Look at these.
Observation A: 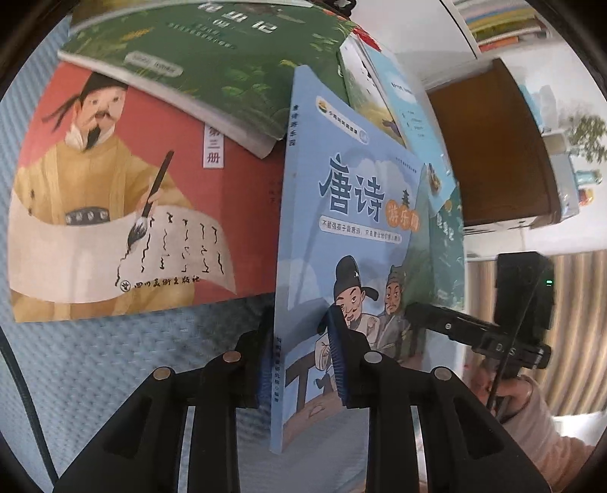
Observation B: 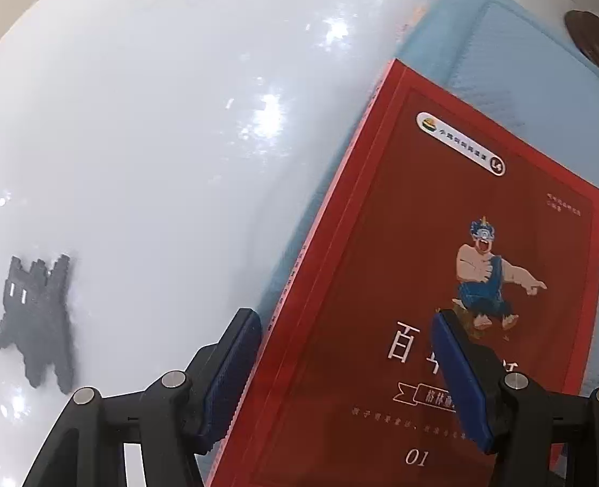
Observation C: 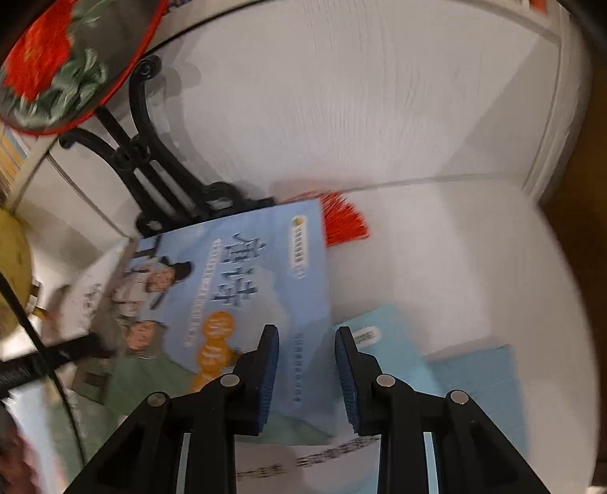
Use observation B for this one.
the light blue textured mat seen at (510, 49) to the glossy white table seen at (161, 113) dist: 25.8 centimetres.
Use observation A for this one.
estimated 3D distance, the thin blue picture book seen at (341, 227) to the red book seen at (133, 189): 10.8 centimetres.
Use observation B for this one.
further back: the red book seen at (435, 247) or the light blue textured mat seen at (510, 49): The light blue textured mat.
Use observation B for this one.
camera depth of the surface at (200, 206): 16.1 centimetres.
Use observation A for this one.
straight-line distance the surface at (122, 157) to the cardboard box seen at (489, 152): 60.2 centimetres.
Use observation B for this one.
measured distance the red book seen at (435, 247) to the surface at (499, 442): 10.4 centimetres.
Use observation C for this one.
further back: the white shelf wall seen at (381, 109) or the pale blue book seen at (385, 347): The white shelf wall.
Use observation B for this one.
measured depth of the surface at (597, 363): 13.3 centimetres.
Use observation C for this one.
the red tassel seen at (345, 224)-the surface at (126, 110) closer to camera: The surface at (126, 110).
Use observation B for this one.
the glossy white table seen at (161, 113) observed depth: 17.4 centimetres.
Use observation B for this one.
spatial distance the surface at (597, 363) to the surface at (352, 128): 21.3 centimetres.
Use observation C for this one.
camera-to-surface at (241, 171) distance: 19.9 centimetres.
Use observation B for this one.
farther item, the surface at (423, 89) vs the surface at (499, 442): The surface at (423, 89).
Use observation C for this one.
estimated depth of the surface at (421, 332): 13.7 centimetres.
